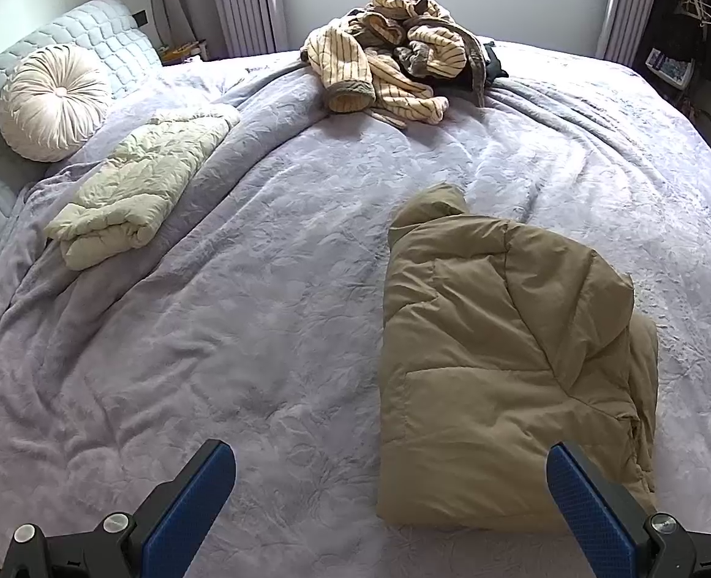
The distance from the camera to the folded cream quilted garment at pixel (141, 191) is 20.7 inches.
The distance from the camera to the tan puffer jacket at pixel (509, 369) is 11.7 inches.
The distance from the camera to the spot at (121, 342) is 19.1 inches.
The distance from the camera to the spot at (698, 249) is 19.1 inches.
